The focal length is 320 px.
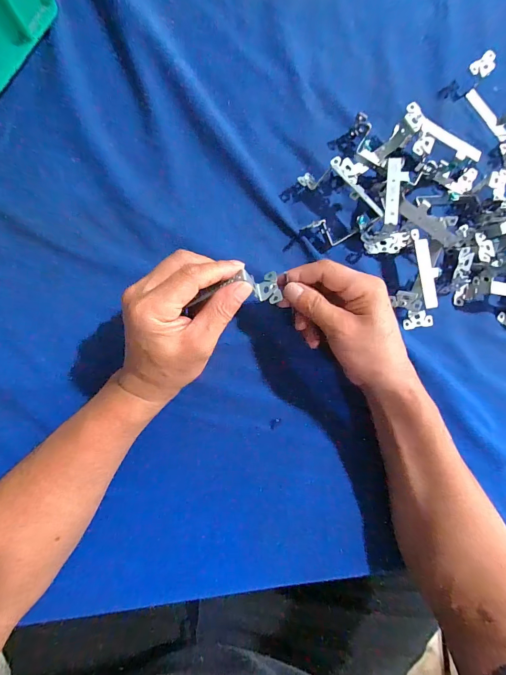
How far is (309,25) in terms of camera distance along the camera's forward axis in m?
0.346

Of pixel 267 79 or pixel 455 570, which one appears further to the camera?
pixel 267 79

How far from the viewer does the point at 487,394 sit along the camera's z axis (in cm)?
35.6

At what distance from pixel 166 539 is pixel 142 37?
520 mm

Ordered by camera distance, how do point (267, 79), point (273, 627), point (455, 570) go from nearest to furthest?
1. point (455, 570)
2. point (267, 79)
3. point (273, 627)

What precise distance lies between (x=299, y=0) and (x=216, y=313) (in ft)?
1.207

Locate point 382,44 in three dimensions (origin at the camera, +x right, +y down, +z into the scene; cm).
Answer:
(14.3, -32.5, 35.6)

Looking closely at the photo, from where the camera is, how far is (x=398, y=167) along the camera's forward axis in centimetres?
32.0

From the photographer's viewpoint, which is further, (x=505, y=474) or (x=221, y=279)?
(x=505, y=474)

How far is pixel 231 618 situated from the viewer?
1.328 ft

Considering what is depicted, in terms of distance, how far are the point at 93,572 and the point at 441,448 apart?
35.6 centimetres

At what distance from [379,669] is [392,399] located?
1.275 feet

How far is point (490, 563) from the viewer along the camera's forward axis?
0.885 ft

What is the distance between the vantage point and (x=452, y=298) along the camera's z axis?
0.355 m

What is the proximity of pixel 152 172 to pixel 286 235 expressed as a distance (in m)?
0.151

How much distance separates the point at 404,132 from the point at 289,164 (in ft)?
0.404

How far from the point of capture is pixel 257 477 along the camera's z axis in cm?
37.0

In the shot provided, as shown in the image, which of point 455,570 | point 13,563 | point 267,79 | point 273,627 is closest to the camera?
point 13,563

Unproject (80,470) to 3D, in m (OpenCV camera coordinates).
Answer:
(-0.134, 0.103, 0.249)

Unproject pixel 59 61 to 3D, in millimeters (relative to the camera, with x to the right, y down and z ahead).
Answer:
(-189, -270, 315)

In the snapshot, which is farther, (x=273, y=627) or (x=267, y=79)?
(x=273, y=627)

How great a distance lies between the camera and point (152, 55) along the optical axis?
31.9 centimetres

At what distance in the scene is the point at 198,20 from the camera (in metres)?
0.327
